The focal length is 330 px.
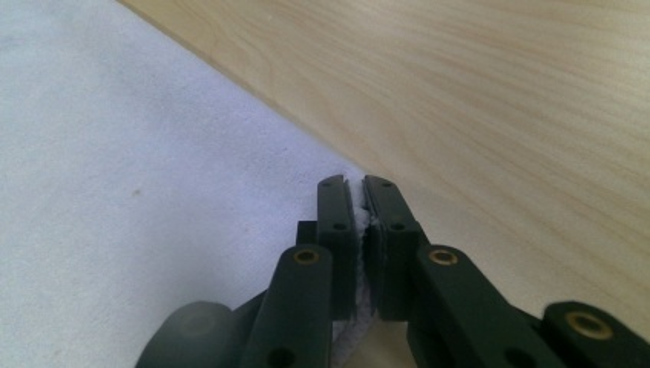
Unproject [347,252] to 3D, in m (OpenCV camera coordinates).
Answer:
(0.005, 0.016, 0.076)

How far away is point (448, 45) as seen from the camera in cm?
14.4

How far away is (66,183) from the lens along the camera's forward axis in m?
0.14

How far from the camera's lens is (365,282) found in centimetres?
8.6

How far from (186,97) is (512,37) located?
146 mm

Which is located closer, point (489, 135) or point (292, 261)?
point (292, 261)

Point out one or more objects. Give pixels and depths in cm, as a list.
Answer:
- towel [114, 154]: 14.4 cm

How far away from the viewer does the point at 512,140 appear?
121 mm

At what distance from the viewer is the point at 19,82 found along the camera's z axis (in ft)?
0.60

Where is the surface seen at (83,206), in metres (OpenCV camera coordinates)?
(-0.094, 0.009, 0.129)

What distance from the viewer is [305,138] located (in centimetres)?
13.3

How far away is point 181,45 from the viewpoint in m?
0.17

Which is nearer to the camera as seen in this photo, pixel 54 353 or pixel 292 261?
pixel 292 261

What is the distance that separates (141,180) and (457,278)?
119 millimetres

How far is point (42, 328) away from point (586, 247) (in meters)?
0.17

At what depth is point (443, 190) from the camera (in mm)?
116

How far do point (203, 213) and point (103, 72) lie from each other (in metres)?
0.12

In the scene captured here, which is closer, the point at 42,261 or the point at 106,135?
the point at 42,261
